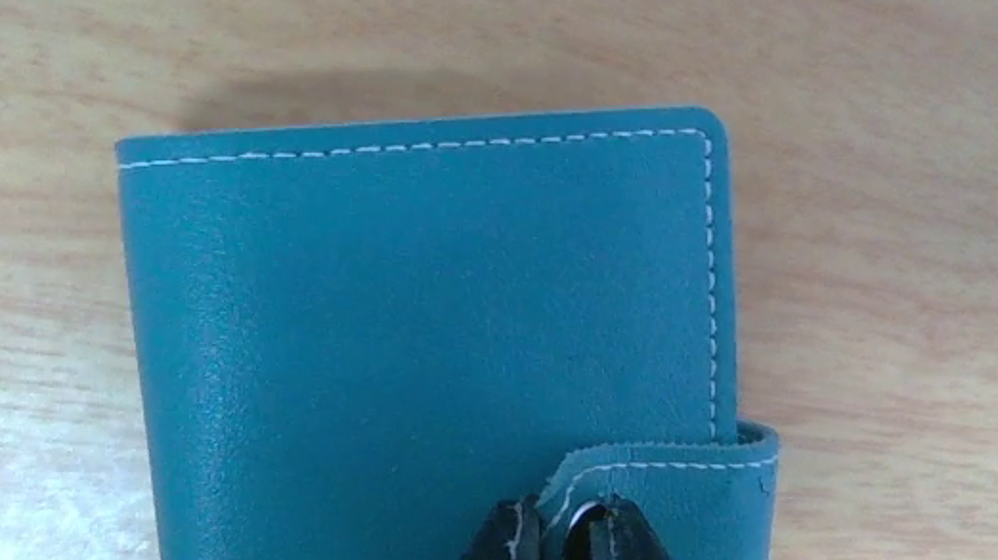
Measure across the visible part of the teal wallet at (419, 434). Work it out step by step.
Actual size ≈ 7.3 cm
Endpoints: (151, 452), (734, 413)
Size in the image = √((734 − 151)² + (452 − 413)²) = 584 px
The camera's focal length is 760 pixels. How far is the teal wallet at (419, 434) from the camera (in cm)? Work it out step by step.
Distance = focal length × actual size / size in the image = 760 × 7.3 / 584 = 9.5 cm
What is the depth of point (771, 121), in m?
0.114
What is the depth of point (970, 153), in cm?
12.3
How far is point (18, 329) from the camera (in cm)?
9.3
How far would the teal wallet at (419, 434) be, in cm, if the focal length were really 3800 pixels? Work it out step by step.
Distance = focal length × actual size / size in the image = 3800 × 7.3 / 584 = 47.5 cm
